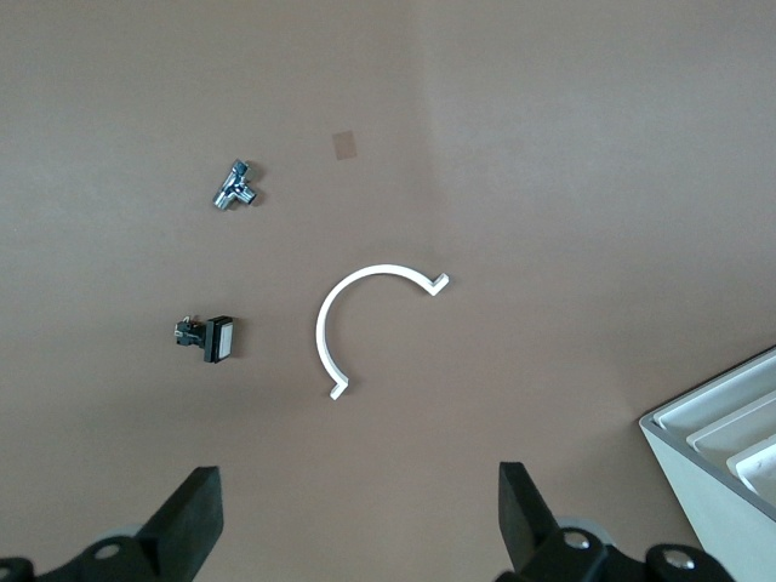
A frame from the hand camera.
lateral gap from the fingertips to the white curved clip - Right by 5.6 cm
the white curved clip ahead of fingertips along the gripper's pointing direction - 38.5 cm
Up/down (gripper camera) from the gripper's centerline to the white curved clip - Up
